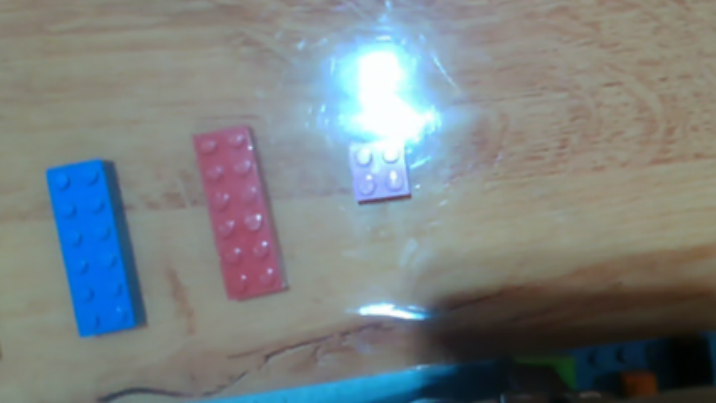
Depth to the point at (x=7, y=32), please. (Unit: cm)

23.4 cm

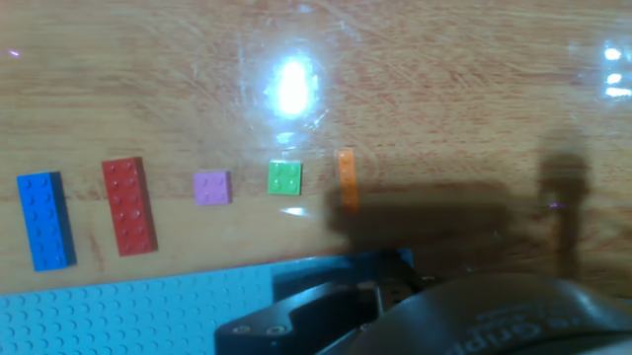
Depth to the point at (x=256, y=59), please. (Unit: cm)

22.6 cm

